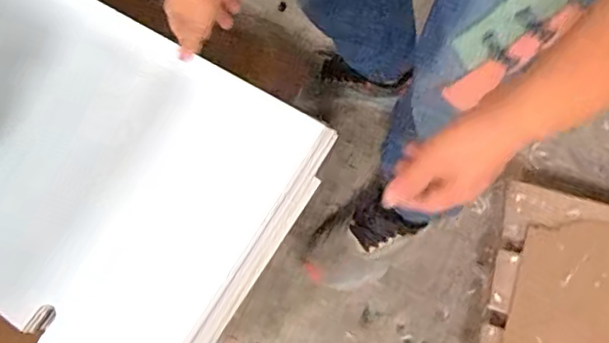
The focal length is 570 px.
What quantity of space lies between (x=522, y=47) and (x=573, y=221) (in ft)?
1.52

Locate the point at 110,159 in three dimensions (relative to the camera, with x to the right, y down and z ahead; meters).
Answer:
(-0.228, -0.016, 0.659)

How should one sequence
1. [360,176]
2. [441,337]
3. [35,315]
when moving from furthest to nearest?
1. [360,176]
2. [441,337]
3. [35,315]

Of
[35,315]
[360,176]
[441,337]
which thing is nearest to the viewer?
[35,315]

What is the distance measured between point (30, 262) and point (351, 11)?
48.9 centimetres

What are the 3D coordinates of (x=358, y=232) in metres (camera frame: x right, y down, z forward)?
(0.079, 0.089, 0.899)

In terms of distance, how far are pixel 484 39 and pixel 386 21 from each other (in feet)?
1.00

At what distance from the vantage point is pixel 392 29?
82.1 centimetres

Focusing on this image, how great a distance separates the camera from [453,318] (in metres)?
0.94

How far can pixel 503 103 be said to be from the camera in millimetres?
407

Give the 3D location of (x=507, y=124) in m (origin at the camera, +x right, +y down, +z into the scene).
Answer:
(0.137, -0.034, 0.401)

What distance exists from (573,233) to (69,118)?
71.4 centimetres

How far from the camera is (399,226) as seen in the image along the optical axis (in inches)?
34.19

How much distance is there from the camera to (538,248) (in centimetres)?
85.8

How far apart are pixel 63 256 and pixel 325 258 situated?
0.43 m

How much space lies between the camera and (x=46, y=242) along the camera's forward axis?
584 millimetres

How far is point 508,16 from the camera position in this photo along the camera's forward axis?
1.613 ft

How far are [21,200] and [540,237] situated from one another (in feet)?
2.28

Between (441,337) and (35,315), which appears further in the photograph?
(441,337)

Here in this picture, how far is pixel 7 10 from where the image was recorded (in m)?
0.67

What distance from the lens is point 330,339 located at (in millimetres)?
917

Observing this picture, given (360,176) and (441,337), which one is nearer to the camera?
(441,337)
